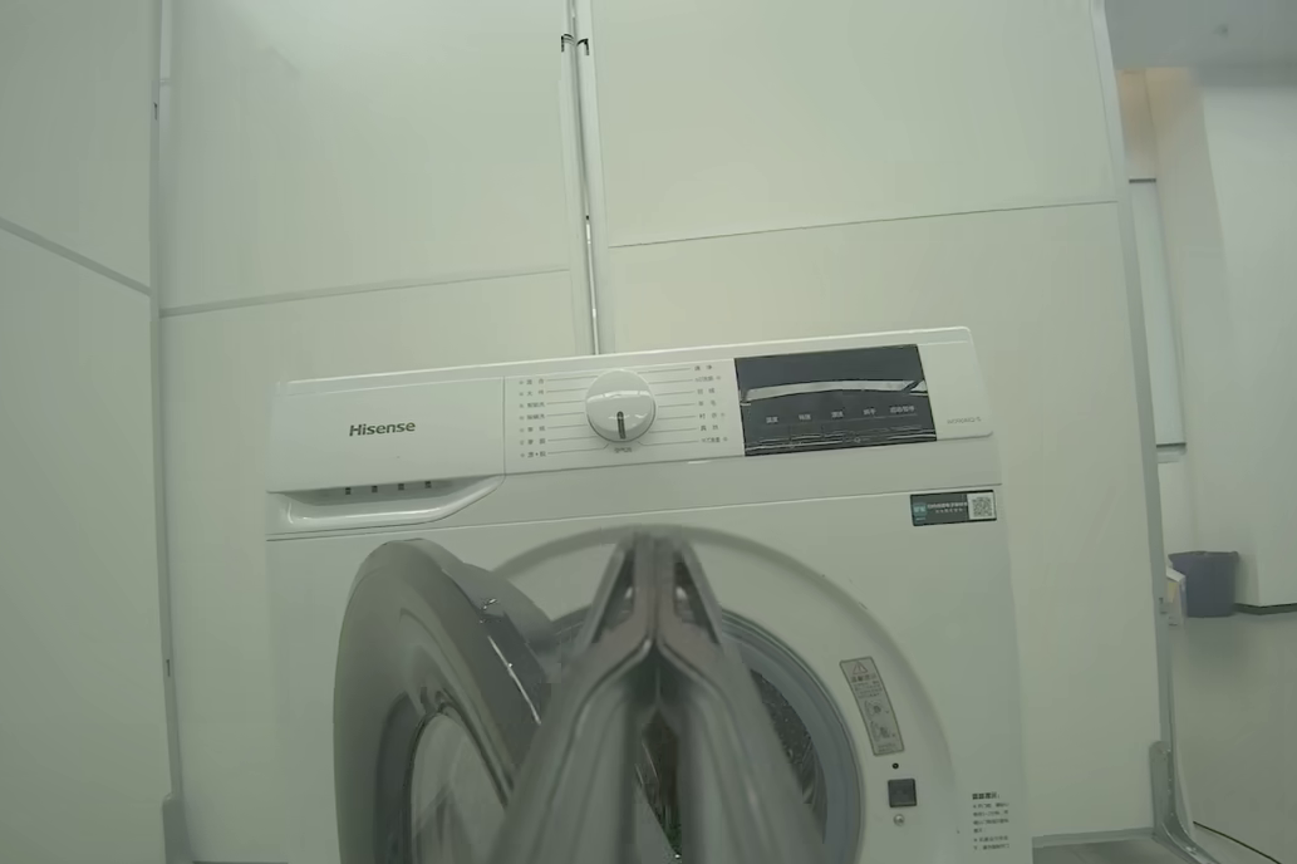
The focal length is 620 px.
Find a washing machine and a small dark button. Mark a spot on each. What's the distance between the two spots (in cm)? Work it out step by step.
Washing machine: pixel (471, 481), depth ~ 45.4 cm
Small dark button: pixel (900, 786), depth ~ 43.8 cm
Offset across the image ~ 37.9 cm
Depth offset = 45.4 - 43.8 = 1.6 cm
Distance = sqrt(offset across the image**2 + depth offset**2) = sqrt(37.9**2 + 1.6**2) = 37.9 cm
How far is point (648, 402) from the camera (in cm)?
45.5
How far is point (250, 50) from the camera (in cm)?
103.5
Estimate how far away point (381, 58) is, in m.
1.018
